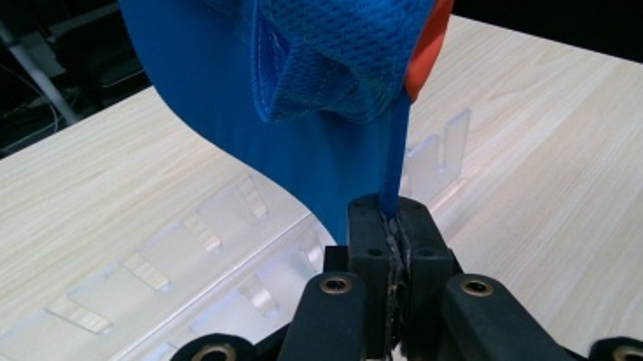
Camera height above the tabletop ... 22.7 cm.
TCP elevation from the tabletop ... 13.5 cm.
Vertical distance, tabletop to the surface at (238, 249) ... 1.7 cm.
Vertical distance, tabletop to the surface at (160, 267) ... 4.6 cm.
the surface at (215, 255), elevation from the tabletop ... 2.6 cm.
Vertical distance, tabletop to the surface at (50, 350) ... 4.0 cm.
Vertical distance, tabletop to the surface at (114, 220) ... 0.0 cm.
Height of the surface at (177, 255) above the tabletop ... 4.6 cm.
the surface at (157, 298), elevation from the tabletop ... 2.5 cm.
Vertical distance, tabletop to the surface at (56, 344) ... 4.1 cm.
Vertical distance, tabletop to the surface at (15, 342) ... 5.8 cm.
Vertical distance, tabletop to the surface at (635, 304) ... 0.0 cm.
